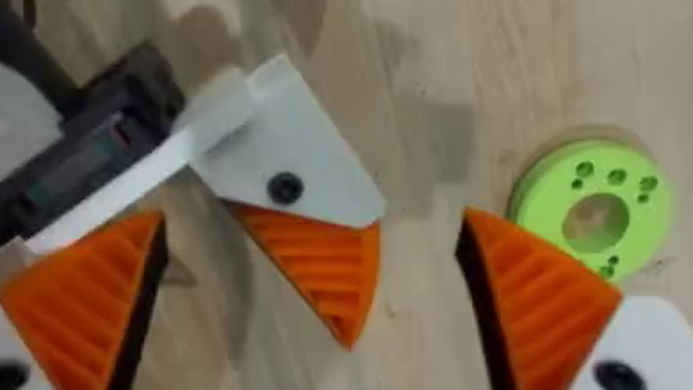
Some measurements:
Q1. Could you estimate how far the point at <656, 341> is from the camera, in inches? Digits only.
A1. 5.0

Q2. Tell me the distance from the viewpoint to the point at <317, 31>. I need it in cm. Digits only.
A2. 33.7

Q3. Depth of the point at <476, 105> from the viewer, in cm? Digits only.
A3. 36.2

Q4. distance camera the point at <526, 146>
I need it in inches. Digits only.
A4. 14.7

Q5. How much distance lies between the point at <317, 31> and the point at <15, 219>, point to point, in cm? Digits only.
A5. 20.9

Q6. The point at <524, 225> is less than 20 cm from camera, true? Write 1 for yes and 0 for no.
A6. 0

